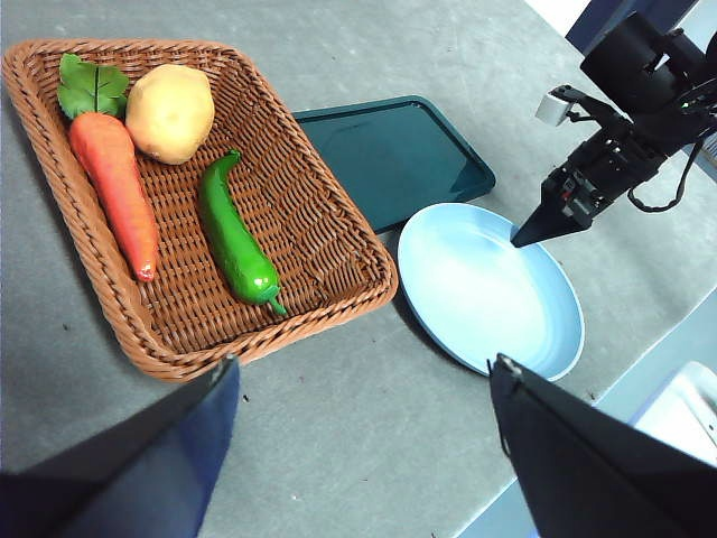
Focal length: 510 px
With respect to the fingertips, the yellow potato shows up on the left side of the frame.
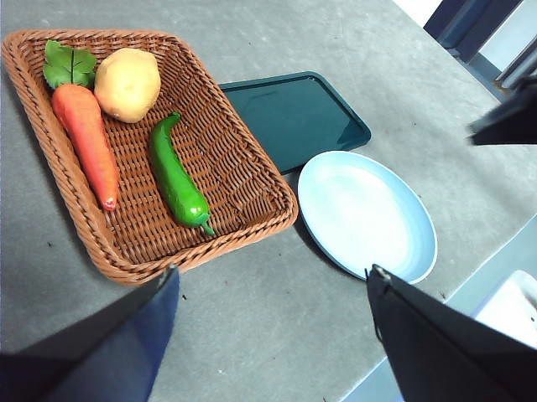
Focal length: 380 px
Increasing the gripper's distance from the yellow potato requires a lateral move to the right.
